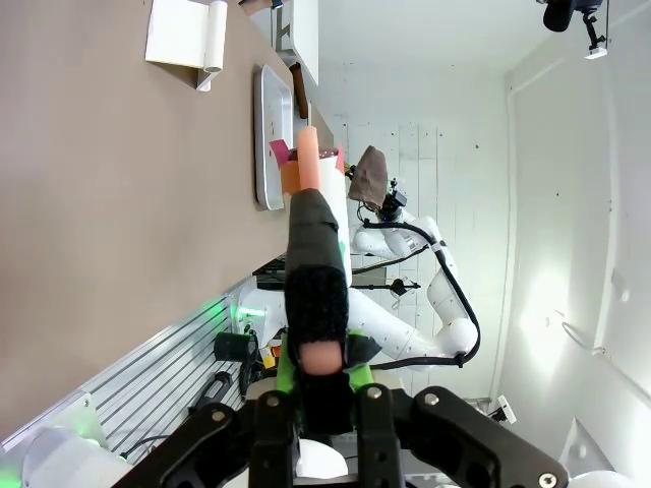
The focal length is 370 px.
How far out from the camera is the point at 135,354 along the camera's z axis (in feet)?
1.897

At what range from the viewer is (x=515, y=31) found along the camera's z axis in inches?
93.51

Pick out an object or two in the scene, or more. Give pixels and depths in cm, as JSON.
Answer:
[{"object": "lint roller", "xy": [310, 255], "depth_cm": 11.2}]

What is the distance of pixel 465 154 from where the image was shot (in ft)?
12.048

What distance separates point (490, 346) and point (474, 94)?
9.474 feet

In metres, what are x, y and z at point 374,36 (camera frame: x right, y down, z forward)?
(0.384, -2.062, 2.899)

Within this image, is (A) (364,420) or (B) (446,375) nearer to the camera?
(A) (364,420)

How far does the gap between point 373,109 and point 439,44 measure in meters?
1.080

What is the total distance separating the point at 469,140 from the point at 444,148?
0.298m

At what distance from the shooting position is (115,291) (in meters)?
0.358

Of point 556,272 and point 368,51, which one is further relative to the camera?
point 368,51

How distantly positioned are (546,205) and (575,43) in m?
1.445

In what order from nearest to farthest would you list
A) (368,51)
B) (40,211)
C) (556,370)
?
(40,211) < (556,370) < (368,51)

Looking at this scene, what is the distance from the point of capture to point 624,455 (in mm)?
1534

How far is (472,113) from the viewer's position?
3551 mm

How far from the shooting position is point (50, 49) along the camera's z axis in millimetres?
216

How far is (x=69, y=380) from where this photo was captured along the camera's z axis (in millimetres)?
275

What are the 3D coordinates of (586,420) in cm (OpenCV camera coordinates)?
(185.4, 115.5, 205.9)
